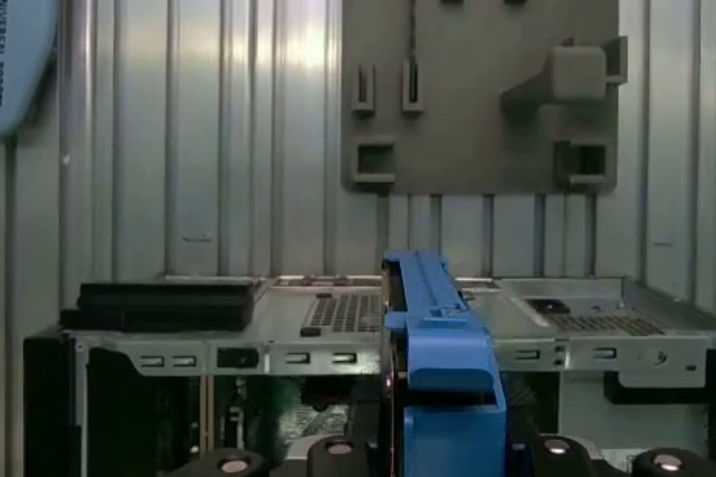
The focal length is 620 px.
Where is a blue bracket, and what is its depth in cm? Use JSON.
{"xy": [453, 442], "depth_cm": 12.6}
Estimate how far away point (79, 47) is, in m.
0.457
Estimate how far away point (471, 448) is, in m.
0.126
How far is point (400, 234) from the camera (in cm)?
46.7
